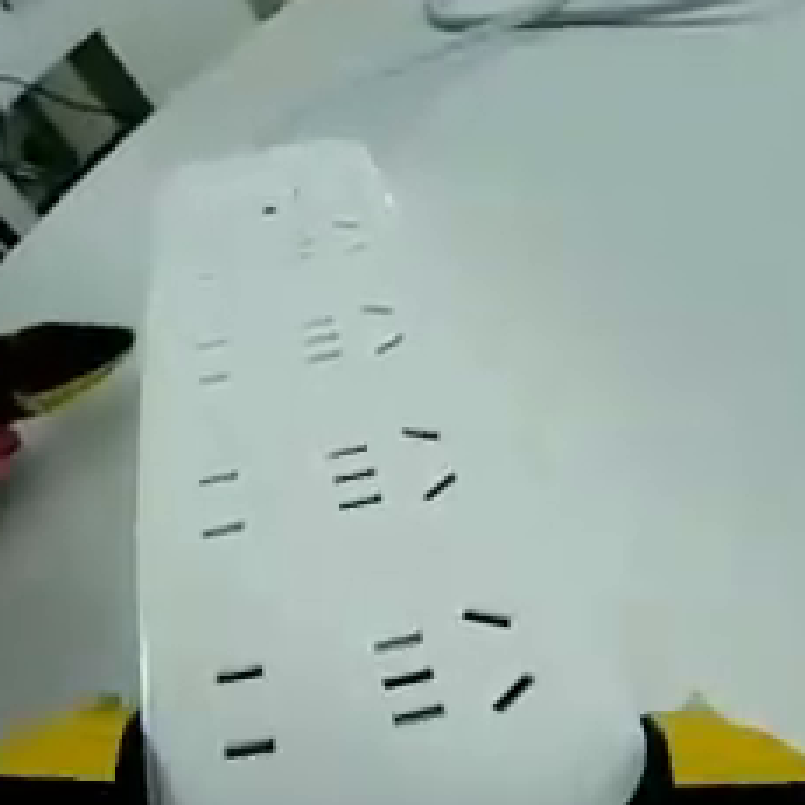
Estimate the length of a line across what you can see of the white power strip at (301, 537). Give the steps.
Real size ≈ 6.9 cm
Edges: (135, 575), (541, 483)
Size in pixels = sqrt((541 - 135)^2 + (575 - 483)^2) = 416 px
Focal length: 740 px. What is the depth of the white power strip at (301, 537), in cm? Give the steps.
Depth = focal length * real size / size in pixels = 740 * 6.9 / 416 = 12.3 cm
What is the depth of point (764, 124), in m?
0.208
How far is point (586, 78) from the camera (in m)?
0.265
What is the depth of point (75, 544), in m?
0.220
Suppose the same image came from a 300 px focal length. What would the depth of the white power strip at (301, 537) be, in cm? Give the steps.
Depth = focal length * real size / size in pixels = 300 * 6.9 / 416 = 5.0 cm
